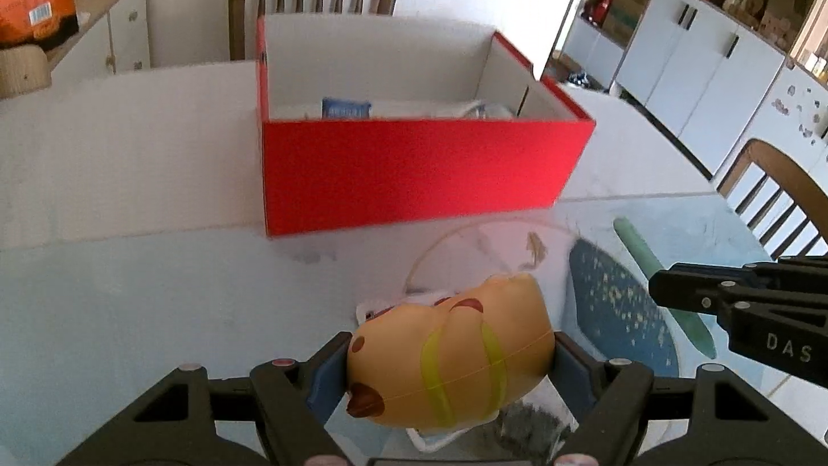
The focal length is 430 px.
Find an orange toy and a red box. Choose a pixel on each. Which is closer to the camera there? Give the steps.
Orange toy: pixel (441, 366), depth ~ 11.9 cm
Red box: pixel (378, 170), depth ~ 30.6 cm
Comparison: 11.9 < 30.6
Closer to the camera: orange toy
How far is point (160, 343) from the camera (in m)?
0.231
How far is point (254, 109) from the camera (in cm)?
42.6
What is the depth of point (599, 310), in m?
0.353
